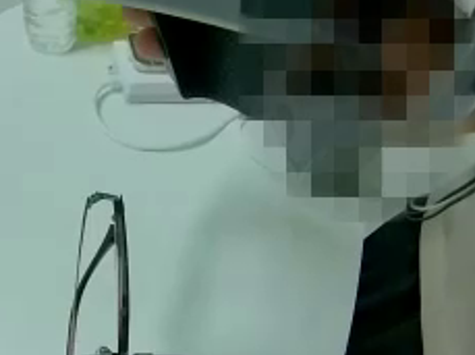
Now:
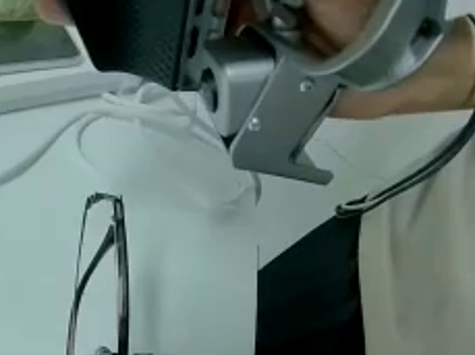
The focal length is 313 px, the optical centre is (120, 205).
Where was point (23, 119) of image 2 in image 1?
[203, 108]
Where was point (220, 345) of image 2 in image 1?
[334, 290]
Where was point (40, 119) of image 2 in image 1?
[215, 110]
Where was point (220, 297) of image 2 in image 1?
[337, 258]
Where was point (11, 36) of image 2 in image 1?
hidden
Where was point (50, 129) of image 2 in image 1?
[222, 118]
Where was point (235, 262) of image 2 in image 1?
[349, 237]
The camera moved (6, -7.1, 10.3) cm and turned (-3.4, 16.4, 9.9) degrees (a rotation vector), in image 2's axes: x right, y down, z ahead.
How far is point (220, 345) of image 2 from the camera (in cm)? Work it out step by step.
In image 1: (334, 290)
Lens distortion: too large to triangulate
Depth: about 22.3 cm
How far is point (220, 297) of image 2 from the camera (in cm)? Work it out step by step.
In image 1: (337, 258)
Lens distortion: too large to triangulate
Depth: about 24.5 cm
